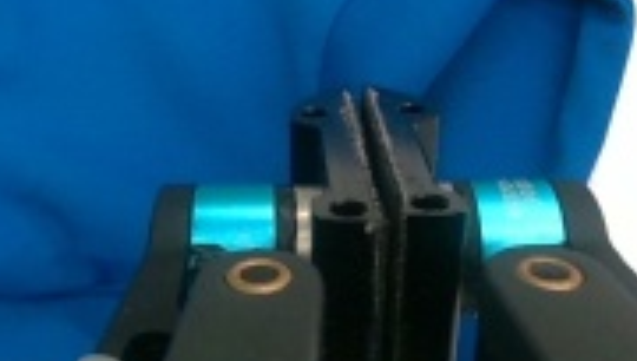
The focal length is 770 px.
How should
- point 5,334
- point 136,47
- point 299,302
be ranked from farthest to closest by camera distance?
1. point 136,47
2. point 5,334
3. point 299,302

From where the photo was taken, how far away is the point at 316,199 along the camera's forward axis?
8.6 cm

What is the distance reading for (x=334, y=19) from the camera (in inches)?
5.49

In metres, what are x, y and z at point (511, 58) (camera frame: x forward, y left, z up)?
(0.133, -0.033, 0.021)

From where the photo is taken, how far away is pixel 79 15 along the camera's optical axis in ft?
0.522

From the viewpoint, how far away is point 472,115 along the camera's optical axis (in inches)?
5.05

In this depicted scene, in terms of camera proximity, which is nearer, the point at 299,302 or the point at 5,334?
the point at 299,302

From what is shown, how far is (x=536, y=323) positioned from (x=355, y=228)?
2.2 centimetres

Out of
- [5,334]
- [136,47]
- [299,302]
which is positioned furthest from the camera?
[136,47]

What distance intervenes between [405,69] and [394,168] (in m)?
0.039

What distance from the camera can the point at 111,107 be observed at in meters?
0.144

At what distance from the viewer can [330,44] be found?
0.136 metres

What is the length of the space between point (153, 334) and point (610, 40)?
0.317ft

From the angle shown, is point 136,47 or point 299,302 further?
point 136,47

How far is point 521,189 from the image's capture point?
90 mm

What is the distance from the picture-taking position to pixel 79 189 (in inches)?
5.22

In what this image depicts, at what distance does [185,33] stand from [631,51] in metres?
0.084

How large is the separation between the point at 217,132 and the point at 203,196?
4.7 cm

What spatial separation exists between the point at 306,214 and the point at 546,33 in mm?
69

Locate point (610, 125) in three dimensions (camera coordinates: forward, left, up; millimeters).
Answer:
(130, -48, 9)

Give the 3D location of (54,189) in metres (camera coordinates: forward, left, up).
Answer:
(0.133, 0.047, -0.002)

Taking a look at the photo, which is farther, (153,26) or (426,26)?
(153,26)

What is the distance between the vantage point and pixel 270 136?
0.440 feet
